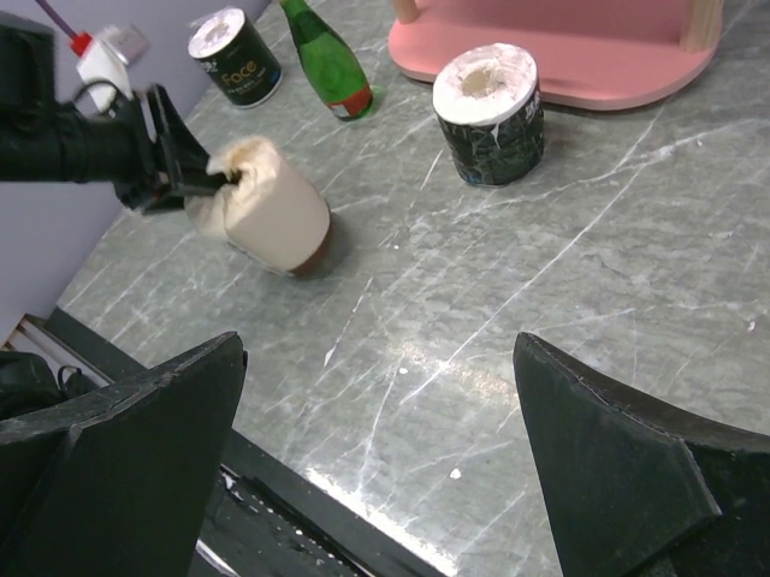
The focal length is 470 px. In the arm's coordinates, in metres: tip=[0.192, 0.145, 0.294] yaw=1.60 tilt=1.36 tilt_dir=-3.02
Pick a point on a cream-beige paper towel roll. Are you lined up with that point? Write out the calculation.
Cream-beige paper towel roll: pixel (273, 216)
Where the gripper would land if it went straight down: (527, 456)
Gap right in the picture ≈ -0.197 m
Gap up in the picture ≈ 0.215 m
Picture right, in the arm's axes = (cos(yaw), sin(yaw)) = (cos(1.60), sin(1.60)) = (-0.029, 1.000)
Picture up, in the arm's axes = (-sin(yaw), cos(yaw)) = (-1.000, -0.029)
Move = gap right × picture right + gap up × picture up = -0.197 × (-0.029, 1.000) + 0.215 × (-1.000, -0.029) = (-0.209, -0.203) m
Goal = tip + move = (0.192, 0.145) + (-0.209, -0.203) = (-0.017, -0.058) m
Distance to move = √((-0.209)² + (-0.203)²) = 0.291 m
Lined up (within 0.02 m)? 0.291 ≥ 0.02, so no
